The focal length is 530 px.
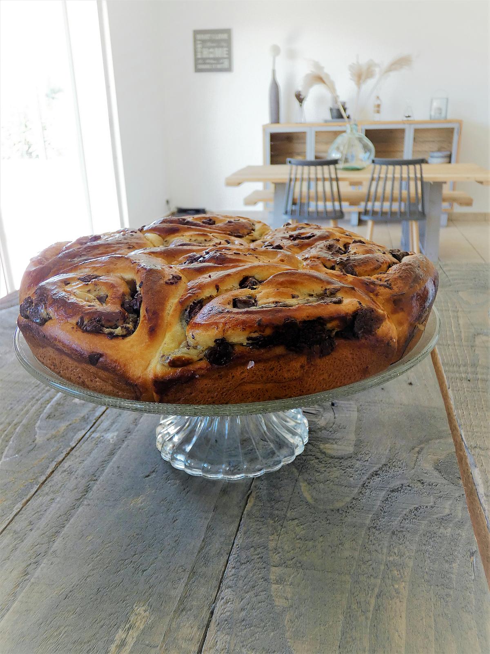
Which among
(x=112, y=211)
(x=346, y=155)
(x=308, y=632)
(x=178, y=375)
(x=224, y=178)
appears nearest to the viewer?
(x=308, y=632)

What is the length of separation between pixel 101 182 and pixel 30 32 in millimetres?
1196

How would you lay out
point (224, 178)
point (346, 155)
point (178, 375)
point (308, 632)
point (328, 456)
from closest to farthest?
point (308, 632), point (178, 375), point (328, 456), point (346, 155), point (224, 178)

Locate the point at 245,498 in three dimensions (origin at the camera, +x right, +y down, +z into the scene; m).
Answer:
(0.00, 0.20, 0.60)

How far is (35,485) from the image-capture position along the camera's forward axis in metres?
0.62

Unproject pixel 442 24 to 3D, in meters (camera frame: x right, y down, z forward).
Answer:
(1.76, -2.69, 4.71)

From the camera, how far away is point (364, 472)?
635 mm

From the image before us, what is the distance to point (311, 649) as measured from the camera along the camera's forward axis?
0.42 meters

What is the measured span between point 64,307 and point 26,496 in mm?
222

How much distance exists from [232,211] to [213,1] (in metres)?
1.95

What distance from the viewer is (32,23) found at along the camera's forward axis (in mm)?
3434

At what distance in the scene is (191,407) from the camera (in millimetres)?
531

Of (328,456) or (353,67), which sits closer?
(328,456)

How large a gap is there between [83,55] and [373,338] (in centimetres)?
422

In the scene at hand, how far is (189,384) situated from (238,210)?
5.25 meters

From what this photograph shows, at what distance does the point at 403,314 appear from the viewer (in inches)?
25.8

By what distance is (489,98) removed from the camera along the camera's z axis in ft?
15.8

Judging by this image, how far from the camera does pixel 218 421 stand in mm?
763

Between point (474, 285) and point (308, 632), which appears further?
point (474, 285)

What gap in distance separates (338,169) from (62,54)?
2171mm

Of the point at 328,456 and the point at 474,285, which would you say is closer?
the point at 328,456

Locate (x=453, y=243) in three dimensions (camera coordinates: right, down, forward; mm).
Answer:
(1702, -683, 4320)

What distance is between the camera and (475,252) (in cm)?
403
